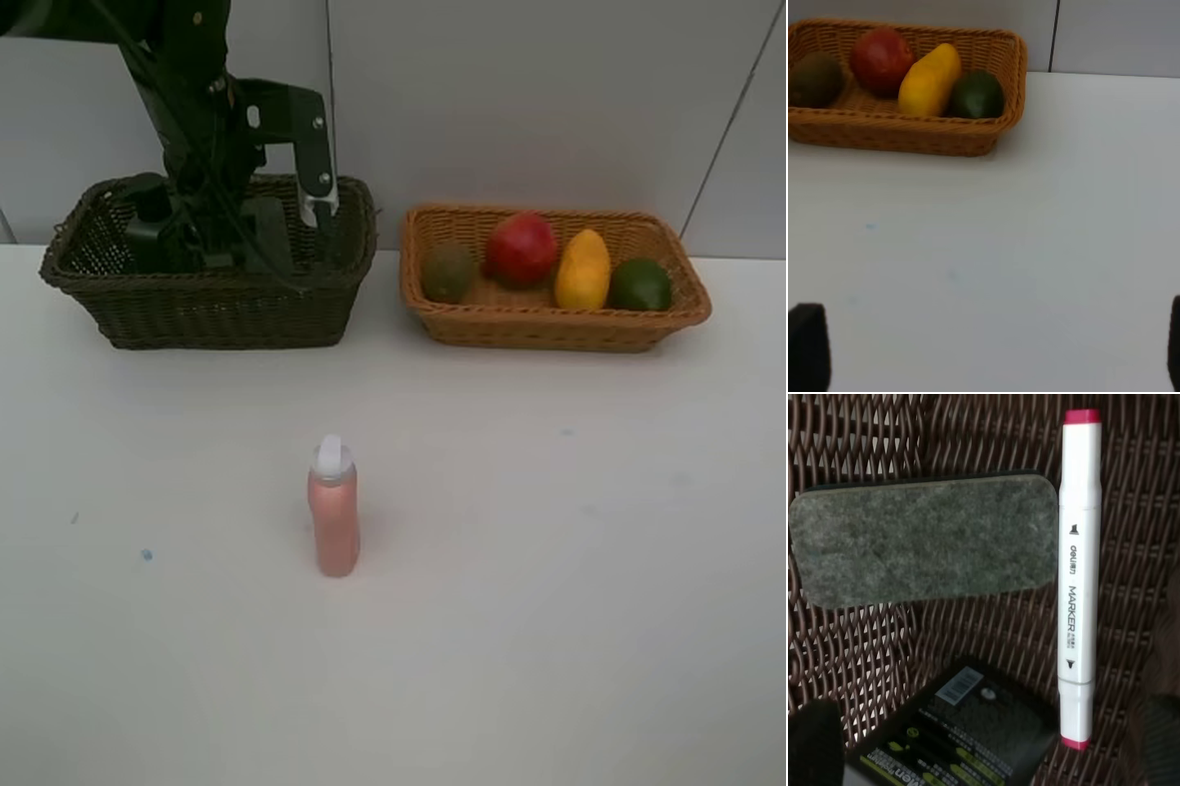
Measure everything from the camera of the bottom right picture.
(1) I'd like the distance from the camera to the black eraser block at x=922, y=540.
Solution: 20.8 centimetres
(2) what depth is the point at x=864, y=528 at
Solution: 20.3 centimetres
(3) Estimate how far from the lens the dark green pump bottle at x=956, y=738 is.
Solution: 21.5 centimetres
